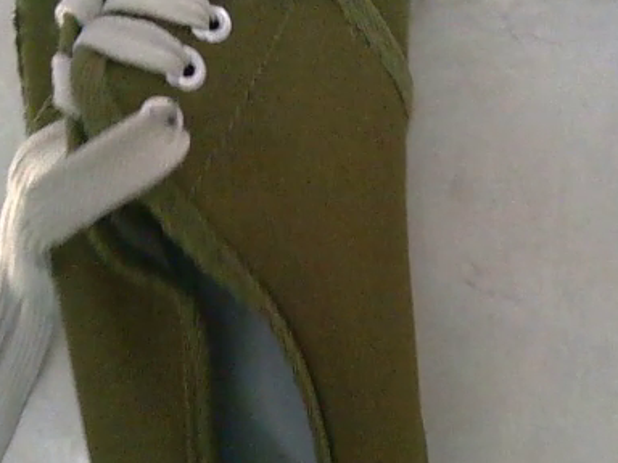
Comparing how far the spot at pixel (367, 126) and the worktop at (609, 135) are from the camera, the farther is the worktop at (609, 135).
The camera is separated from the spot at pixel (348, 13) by 13 cm.
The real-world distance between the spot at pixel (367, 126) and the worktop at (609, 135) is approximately 7 cm.
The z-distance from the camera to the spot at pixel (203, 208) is 11 cm.
